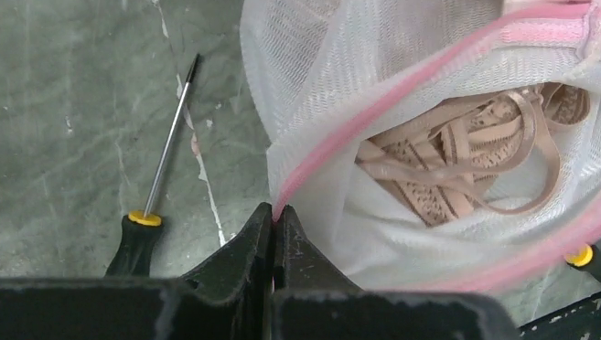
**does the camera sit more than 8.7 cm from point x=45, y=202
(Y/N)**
Y

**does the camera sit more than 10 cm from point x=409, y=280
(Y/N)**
Y

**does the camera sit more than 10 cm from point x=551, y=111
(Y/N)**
Y

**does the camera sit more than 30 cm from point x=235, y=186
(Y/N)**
N

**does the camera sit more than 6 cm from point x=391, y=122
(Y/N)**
Y

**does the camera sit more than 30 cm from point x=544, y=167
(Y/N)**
N

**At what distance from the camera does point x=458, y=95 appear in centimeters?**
13.9 cm

